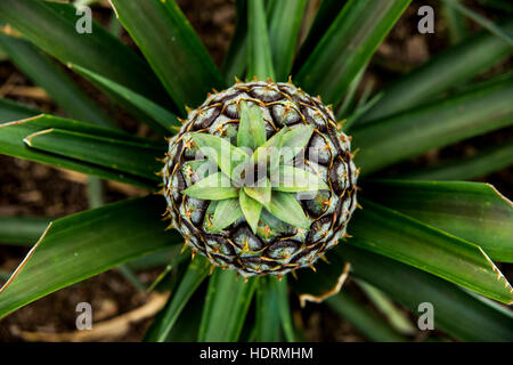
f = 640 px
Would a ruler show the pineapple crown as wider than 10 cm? No
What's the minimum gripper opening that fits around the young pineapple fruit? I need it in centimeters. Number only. 10.5
